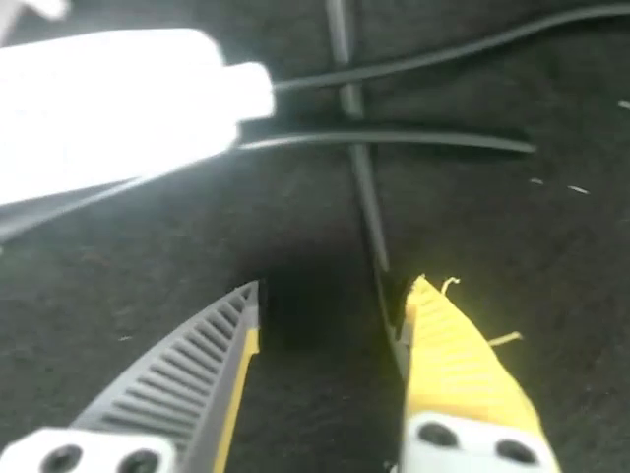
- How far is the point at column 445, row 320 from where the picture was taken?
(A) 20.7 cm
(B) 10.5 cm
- (B)
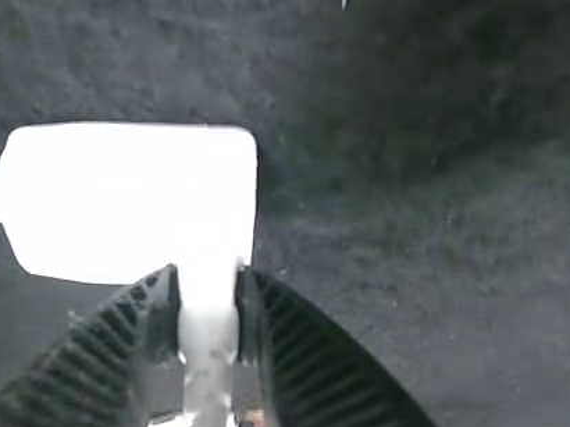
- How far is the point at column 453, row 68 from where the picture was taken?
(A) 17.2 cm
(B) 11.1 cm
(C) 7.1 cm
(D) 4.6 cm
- (B)
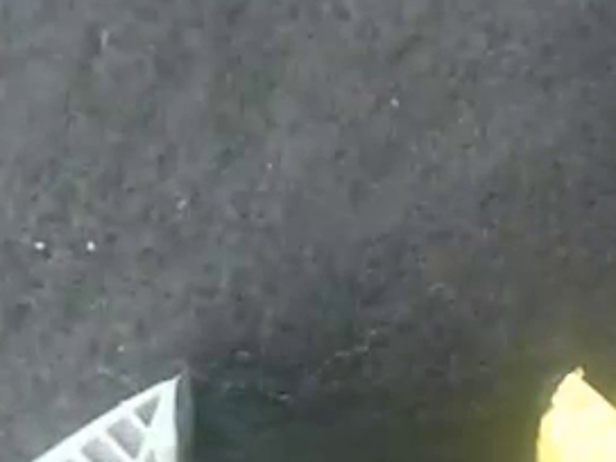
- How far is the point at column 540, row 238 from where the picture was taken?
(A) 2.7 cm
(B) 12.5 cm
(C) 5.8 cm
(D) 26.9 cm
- (B)
